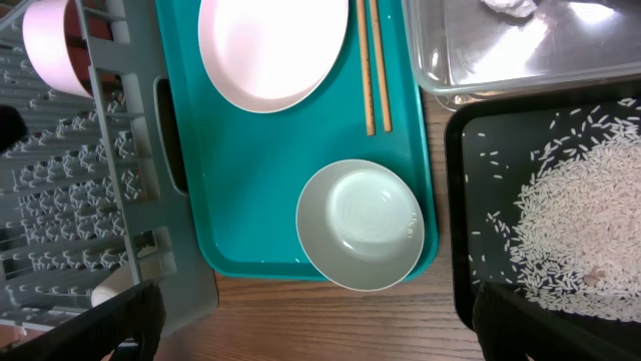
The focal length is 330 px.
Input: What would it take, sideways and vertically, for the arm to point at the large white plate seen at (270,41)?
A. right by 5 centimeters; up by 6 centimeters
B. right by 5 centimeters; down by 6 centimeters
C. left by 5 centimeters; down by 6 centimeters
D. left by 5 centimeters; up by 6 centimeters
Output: D. left by 5 centimeters; up by 6 centimeters
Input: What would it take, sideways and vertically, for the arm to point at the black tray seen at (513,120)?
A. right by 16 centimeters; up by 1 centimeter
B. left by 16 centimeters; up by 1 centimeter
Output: A. right by 16 centimeters; up by 1 centimeter
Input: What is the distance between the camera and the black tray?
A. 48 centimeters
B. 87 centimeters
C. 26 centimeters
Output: C. 26 centimeters
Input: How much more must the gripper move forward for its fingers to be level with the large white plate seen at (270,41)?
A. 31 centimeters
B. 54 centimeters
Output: A. 31 centimeters
